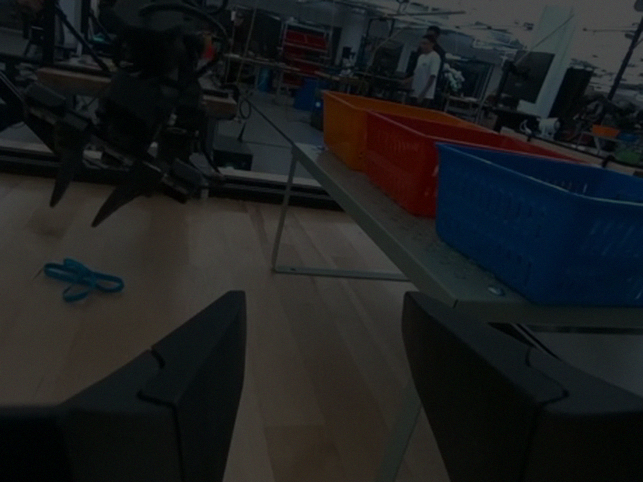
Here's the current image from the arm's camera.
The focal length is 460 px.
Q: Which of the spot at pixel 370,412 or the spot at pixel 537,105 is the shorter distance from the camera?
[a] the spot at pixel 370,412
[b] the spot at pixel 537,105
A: [a]
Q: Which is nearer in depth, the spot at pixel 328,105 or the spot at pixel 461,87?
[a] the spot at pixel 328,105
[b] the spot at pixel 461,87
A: [a]
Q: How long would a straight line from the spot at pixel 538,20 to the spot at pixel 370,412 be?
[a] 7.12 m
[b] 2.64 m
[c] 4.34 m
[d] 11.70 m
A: [c]
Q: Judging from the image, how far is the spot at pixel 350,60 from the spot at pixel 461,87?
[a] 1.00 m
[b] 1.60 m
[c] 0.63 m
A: [a]
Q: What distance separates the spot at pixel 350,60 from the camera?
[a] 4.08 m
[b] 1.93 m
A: [a]
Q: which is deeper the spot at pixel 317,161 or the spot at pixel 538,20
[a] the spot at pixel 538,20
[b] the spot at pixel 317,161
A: [a]
